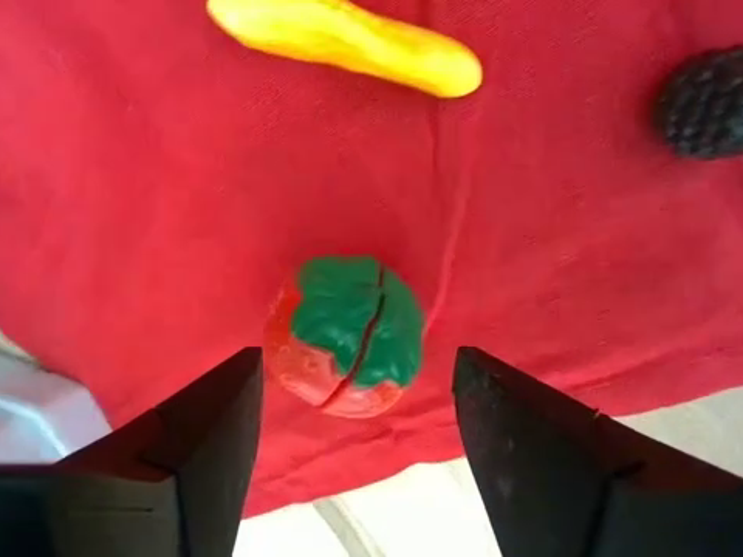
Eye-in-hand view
In the picture, is the green cap at x=344, y=336 further left or further right than the dark blackberry?
=> Left
Seen from the wrist camera, is moving the dark blackberry toward the little yellow banana a move to the right or to the left?
=> Left
What vertical direction in the picture is the green cap at x=344, y=336 from the little yellow banana, up or down?
=> Down
Relative to the photo, should the dark blackberry be pushed down or up so it arrives at the green cap at x=344, y=336?
=> Down
